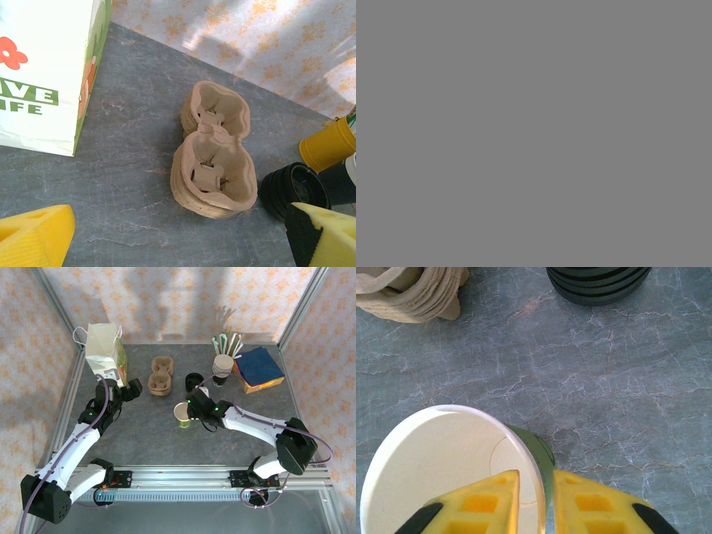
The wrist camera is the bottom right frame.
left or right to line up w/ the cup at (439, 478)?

I'd say left.

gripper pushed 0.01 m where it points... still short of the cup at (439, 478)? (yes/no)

yes

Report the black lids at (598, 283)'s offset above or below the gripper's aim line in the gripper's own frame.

It's 0.079 m up.

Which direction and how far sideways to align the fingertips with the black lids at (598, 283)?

That's 0.043 m to the right.

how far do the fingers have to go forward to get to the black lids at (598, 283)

The black lids at (598, 283): 0.104 m.

